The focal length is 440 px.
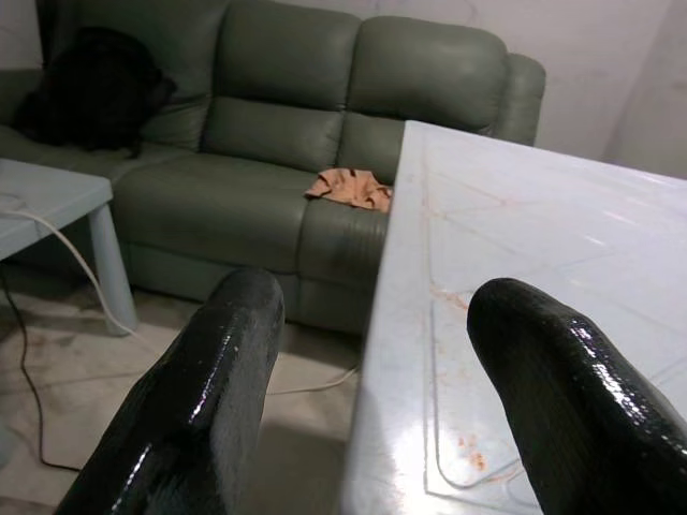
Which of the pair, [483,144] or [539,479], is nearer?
[539,479]

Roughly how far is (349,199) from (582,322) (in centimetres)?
111.9

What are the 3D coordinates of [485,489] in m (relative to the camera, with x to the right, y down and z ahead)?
(0.052, 0.089, 0.169)

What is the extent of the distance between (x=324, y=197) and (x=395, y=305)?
91.7 centimetres

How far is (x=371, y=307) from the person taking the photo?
0.27 m

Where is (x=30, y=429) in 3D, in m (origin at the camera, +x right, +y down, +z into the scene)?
(-0.685, 0.365, 0.933)

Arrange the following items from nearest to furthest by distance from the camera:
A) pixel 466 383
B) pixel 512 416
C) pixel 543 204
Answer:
pixel 512 416 → pixel 466 383 → pixel 543 204

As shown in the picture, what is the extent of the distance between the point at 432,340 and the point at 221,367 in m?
0.20

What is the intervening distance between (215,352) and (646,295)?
0.38 meters

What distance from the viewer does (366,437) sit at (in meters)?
0.18

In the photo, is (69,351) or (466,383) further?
(69,351)

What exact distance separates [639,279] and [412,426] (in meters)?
0.29

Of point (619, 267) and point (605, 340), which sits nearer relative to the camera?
point (605, 340)

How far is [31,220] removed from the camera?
835 millimetres

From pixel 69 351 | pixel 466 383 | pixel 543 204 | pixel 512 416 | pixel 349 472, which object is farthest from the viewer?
pixel 69 351

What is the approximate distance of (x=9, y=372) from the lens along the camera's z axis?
40.73 inches

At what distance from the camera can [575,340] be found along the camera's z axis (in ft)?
0.23

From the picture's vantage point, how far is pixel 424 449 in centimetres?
18.1

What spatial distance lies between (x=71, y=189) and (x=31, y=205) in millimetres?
103

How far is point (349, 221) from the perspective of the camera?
1.11m

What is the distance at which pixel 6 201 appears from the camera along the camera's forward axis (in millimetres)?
876

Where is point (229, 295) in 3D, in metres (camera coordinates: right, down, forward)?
(-0.023, 0.007, 0.084)

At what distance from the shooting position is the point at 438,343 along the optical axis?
0.24 metres
